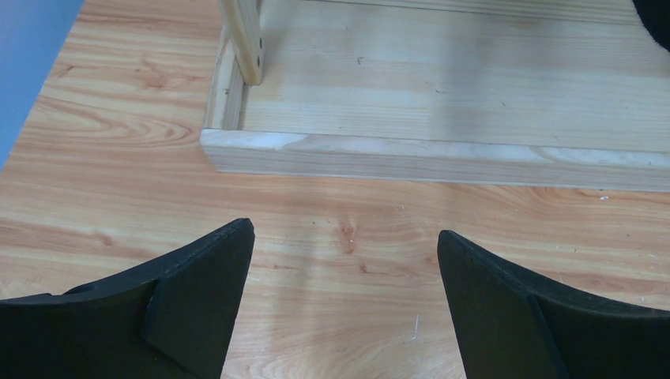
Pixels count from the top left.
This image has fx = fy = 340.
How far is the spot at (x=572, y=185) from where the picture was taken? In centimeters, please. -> Approx. 33.7 centimeters
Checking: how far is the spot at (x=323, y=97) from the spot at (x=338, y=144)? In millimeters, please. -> Approx. 94 millimeters
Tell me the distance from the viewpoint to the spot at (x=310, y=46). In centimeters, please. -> Approx. 37.5 centimeters
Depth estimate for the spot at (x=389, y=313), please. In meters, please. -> Approx. 0.288 meters
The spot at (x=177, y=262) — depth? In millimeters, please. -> Approx. 101 millimeters
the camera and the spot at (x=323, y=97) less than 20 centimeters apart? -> No
